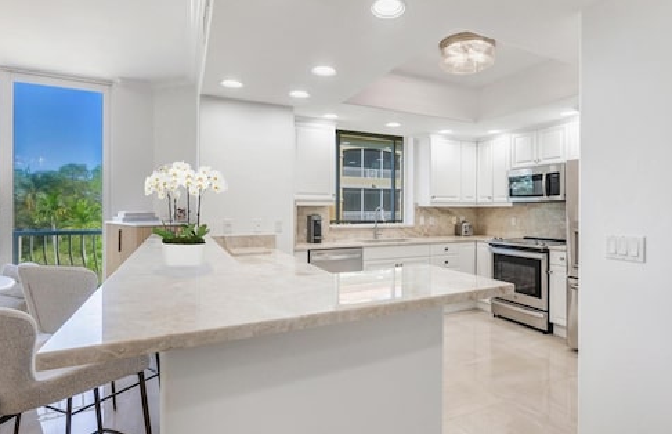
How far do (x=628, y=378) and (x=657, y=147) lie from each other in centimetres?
101

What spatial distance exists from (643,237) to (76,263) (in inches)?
194

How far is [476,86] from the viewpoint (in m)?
4.18

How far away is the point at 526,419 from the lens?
7.65 feet

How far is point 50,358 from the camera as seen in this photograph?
2.45 feet

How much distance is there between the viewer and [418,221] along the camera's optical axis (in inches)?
212

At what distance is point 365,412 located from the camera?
1.22 meters

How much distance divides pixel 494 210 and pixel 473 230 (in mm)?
433

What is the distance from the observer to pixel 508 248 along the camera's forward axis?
14.3 ft

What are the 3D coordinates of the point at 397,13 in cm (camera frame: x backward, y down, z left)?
(-186, -97, -30)

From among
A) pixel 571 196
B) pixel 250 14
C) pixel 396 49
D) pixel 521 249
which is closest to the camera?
pixel 250 14

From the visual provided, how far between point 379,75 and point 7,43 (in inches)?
120

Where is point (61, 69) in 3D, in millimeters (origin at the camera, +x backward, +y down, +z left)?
(-4058, -1418, 2613)

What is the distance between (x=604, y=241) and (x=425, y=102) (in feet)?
8.54

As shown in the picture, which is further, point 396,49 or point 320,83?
point 320,83

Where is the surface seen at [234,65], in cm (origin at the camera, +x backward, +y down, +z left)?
(-267, -100, 66)

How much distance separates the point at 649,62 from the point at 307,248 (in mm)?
3151

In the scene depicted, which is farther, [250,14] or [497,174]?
[497,174]

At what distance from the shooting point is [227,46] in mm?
2341

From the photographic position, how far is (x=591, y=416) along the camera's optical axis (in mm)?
1796

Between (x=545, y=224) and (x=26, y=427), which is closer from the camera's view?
(x=26, y=427)

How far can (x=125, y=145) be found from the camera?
4.37m

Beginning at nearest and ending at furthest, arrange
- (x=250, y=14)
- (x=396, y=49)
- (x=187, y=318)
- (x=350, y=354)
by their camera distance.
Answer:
(x=187, y=318), (x=350, y=354), (x=250, y=14), (x=396, y=49)
